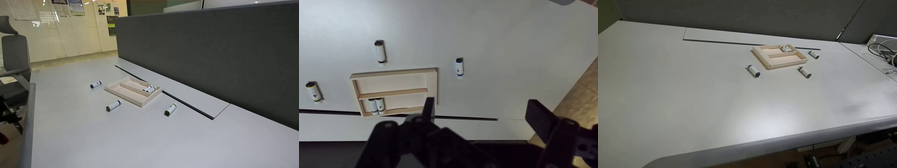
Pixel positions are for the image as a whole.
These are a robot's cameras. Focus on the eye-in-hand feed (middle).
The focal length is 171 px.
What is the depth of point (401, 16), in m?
0.503
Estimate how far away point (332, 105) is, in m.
0.621
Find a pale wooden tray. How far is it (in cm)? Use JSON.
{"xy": [391, 83], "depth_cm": 62.5}
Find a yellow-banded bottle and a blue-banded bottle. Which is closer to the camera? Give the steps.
Yellow-banded bottle: at (314, 93), depth ≈ 55.8 cm
Blue-banded bottle: at (459, 67), depth ≈ 63.8 cm
Comparison: 55.8 < 63.8
Answer: yellow-banded bottle
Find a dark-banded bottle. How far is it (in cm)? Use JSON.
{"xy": [380, 53], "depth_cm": 53.4}
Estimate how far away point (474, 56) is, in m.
0.649
